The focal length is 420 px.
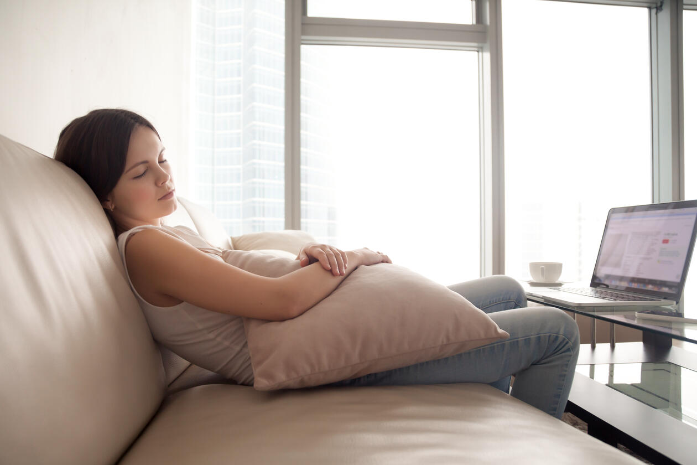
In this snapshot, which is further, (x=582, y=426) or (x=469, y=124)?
(x=469, y=124)

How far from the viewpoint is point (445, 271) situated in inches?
120

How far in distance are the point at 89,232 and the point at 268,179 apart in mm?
2168

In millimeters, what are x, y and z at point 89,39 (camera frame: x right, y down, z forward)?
(-722, -539, 1168)

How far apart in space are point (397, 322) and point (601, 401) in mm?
683

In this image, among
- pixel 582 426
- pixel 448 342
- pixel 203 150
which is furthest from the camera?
pixel 203 150

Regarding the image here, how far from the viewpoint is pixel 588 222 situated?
121 inches

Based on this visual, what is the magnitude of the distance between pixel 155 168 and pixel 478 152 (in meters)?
2.60

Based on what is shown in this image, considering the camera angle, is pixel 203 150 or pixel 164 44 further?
pixel 203 150

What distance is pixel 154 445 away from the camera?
58 cm

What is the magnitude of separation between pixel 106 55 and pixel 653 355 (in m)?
1.96

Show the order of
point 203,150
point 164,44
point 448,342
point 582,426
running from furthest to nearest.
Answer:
point 203,150 → point 164,44 → point 582,426 → point 448,342

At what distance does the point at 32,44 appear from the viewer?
35.4 inches

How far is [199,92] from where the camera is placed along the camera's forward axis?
2744 mm

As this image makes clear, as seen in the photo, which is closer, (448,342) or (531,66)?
(448,342)

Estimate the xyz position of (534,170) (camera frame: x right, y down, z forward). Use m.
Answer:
(1.34, -0.44, 3.02)

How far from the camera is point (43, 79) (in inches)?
37.3

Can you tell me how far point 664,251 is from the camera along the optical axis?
135 centimetres

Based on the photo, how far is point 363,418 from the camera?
644 millimetres

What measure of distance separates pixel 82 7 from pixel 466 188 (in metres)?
2.52

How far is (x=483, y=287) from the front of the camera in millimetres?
1164

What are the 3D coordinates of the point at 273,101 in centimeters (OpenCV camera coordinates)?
(-50, -87, 280)

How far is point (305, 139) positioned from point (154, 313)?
2232 millimetres
